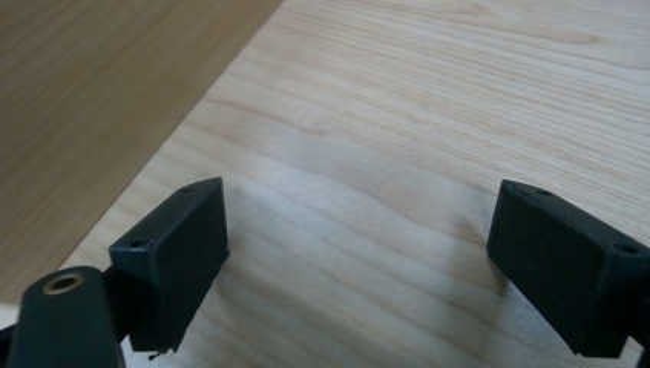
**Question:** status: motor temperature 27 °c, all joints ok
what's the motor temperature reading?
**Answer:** 27 °c

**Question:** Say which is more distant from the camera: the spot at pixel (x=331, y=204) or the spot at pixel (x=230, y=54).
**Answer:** The spot at pixel (x=230, y=54)

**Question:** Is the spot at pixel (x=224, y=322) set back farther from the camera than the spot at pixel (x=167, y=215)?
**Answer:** Yes

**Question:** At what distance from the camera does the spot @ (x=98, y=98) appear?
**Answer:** 9.1 cm

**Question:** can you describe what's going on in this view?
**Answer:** two dark gripper fingers reach in from the lower left and lower right, with a gap between them. below is a pale wood-grain surface, and a darker, browner wood-look area fills the upper left corner. there's no object between the fingers.

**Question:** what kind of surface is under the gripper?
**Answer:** a light wood-grain surface

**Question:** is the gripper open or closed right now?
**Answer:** it's open

